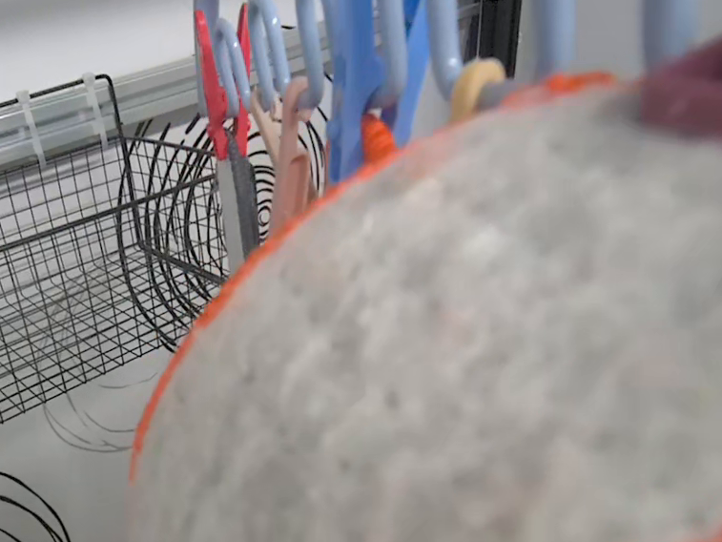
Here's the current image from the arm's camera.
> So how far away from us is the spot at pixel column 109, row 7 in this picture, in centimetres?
48.7 cm from the camera.
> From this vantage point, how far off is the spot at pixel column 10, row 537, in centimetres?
Its depth is about 50.5 cm.
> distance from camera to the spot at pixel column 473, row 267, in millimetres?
Roughly 61 mm.
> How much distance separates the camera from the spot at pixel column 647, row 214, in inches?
Its depth is about 2.3 in.
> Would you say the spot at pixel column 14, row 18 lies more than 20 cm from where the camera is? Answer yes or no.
Yes
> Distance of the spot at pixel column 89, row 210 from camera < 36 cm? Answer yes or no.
No
